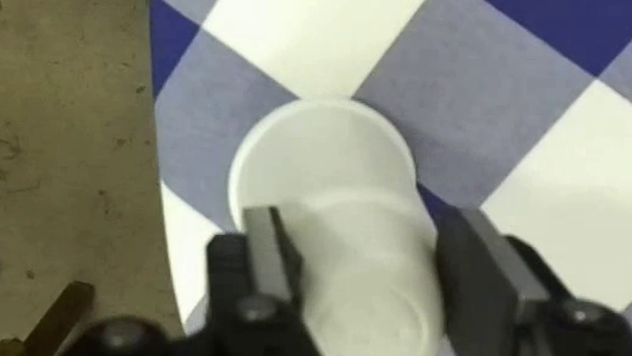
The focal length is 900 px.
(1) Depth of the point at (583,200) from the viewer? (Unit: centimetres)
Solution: 22.5 centimetres
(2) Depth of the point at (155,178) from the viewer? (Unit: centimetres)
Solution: 118.7 centimetres
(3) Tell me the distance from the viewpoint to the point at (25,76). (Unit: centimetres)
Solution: 117.5 centimetres
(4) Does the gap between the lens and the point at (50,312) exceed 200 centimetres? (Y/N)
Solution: N
